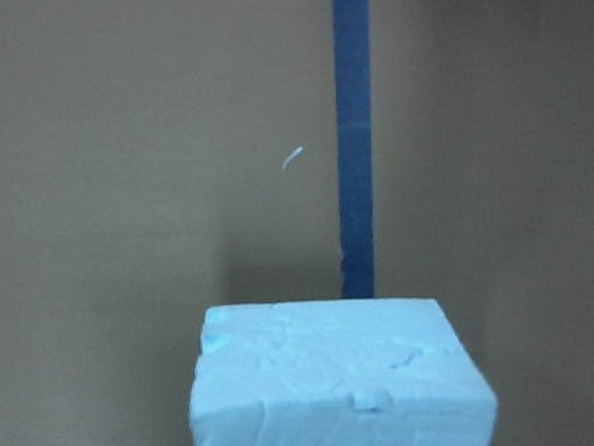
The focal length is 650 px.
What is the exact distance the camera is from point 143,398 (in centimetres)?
20.1

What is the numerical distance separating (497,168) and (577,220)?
0.095ft

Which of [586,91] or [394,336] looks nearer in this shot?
[394,336]

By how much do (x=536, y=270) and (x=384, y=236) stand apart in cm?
4.7

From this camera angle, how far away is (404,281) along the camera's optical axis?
196 mm

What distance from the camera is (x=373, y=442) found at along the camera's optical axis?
12.5cm

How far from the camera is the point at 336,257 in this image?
0.638 feet

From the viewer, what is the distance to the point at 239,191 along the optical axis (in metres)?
0.190

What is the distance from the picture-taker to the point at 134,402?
0.201m

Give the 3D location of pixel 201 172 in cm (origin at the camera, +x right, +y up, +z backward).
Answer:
(-2.8, 1.4, -18.9)

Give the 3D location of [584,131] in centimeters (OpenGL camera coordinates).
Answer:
(8.2, 2.6, -18.9)

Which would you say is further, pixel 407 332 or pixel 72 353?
pixel 72 353

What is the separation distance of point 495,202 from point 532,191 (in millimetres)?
11

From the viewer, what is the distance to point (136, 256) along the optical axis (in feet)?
0.634

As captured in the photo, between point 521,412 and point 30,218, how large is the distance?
161 millimetres

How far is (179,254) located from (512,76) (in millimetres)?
108

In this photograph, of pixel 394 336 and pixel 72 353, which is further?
pixel 72 353

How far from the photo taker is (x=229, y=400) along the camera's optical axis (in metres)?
0.124

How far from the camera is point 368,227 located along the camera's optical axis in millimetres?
193

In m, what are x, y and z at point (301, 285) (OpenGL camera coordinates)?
(0.001, -0.019, -0.196)
